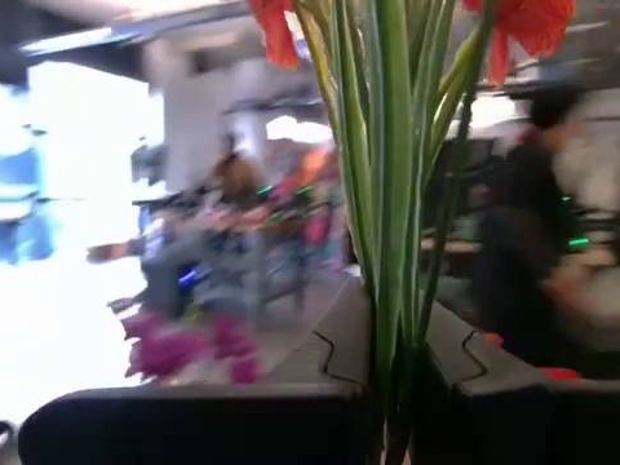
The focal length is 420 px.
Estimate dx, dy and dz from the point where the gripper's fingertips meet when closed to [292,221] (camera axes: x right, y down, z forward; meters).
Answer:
(-0.177, -0.123, 3.942)

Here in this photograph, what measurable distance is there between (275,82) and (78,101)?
191.8cm

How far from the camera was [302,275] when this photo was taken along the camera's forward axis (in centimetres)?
413.3

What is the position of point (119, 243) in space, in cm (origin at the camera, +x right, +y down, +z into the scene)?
(-185.8, 10.8, 430.1)

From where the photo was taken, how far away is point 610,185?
2.495 metres

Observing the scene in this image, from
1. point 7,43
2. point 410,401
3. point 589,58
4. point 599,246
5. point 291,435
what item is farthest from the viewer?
point 7,43

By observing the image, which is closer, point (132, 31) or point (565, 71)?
point (565, 71)

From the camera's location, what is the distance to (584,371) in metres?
2.160

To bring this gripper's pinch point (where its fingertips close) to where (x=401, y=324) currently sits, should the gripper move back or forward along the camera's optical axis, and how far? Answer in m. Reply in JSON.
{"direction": "back", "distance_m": 0.023}

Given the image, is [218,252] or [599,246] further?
[218,252]

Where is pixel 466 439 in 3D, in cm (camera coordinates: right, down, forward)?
(2.1, 2.8, 5.5)

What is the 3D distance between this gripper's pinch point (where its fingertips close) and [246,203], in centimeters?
389.7

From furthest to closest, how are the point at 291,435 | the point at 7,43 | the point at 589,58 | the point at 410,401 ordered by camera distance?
the point at 7,43 → the point at 589,58 → the point at 410,401 → the point at 291,435

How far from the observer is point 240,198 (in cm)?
396.4

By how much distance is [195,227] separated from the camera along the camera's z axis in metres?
3.942

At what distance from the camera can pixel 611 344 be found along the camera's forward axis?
2.108m

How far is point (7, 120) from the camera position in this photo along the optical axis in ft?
13.299

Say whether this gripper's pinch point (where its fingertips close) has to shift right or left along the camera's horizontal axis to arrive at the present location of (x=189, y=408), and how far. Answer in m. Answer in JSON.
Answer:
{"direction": "left", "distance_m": 0.030}

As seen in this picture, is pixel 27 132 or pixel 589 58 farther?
pixel 27 132

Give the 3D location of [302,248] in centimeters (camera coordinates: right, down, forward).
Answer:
(-6.0, 15.6, 410.5)

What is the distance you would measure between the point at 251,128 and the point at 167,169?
3.064 feet

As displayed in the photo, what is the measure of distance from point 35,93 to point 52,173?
756 mm

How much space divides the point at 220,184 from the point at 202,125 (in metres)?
0.760

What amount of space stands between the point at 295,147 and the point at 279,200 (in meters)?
0.608

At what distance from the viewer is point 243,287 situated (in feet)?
12.432

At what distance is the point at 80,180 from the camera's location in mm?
4242

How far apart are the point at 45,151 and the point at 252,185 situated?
6.529 ft
